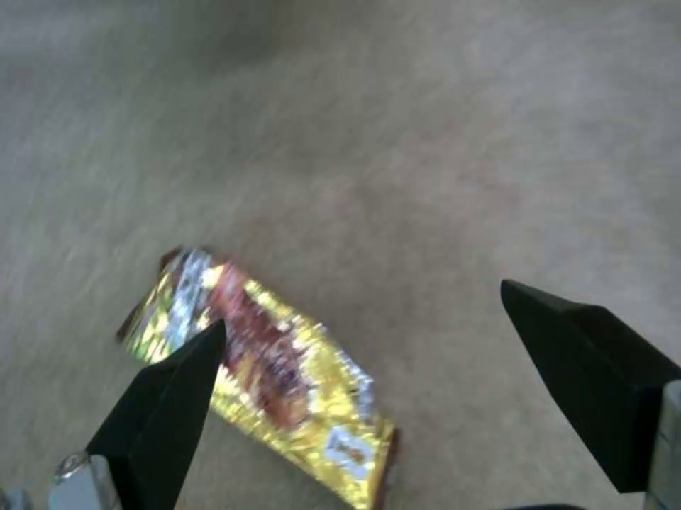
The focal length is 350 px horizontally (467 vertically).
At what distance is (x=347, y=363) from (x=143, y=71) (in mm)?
305

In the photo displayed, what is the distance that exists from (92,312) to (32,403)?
54mm

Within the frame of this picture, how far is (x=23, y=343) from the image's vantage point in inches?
9.47

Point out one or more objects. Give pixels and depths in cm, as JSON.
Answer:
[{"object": "wrapper", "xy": [262, 360], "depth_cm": 25.7}]

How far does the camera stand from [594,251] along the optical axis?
1.251 feet

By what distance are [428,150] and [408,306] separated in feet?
0.500

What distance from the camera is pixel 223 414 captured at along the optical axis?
241mm

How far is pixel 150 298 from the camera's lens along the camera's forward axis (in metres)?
0.265

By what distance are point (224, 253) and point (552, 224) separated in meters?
0.347

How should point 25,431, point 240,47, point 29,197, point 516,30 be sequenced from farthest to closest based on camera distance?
point 516,30, point 240,47, point 29,197, point 25,431

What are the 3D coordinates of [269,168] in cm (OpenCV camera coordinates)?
(-6.9, -6.0, 34.0)

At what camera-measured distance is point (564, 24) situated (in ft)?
1.862

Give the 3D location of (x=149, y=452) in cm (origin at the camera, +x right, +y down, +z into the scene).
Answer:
(-4.3, 3.4, 7.7)

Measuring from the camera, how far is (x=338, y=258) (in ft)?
1.036

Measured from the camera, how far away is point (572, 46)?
547mm

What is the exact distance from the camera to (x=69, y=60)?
1.131ft

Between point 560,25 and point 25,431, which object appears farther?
point 560,25

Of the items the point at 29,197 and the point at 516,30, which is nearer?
the point at 29,197
